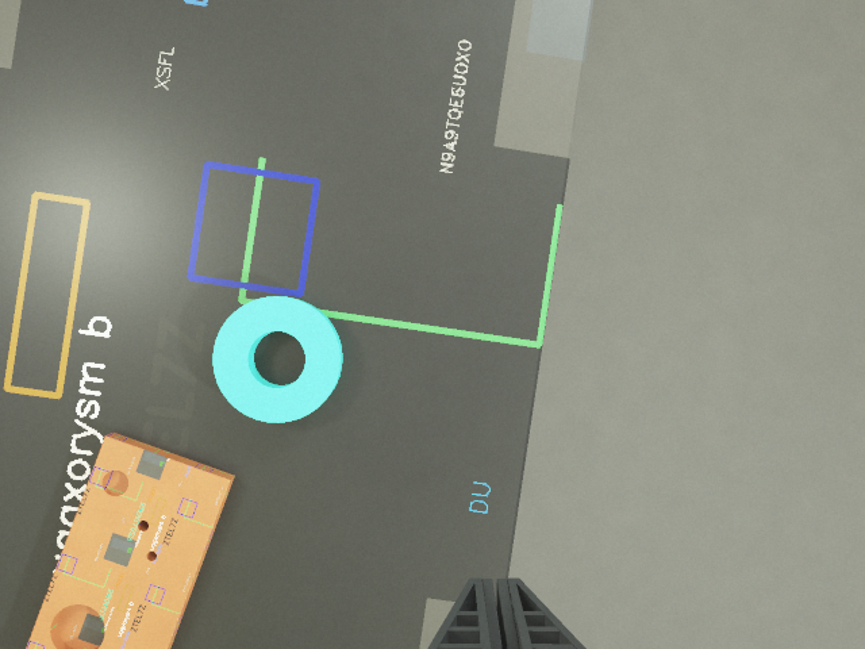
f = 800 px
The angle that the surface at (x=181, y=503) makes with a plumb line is 90°.
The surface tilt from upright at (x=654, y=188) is 90°.
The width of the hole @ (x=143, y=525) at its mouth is 0.6 cm.
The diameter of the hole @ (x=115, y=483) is 1.5 cm.
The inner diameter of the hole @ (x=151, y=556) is 0.6 cm.
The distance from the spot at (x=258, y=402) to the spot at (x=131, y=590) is 12.8 cm.
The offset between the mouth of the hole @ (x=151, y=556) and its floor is 0.7 cm.
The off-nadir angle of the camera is 3°.
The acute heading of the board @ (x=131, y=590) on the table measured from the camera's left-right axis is 70°.
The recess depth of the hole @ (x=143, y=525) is 1.2 cm.
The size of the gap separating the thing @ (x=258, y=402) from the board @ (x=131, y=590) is 3.8 cm.
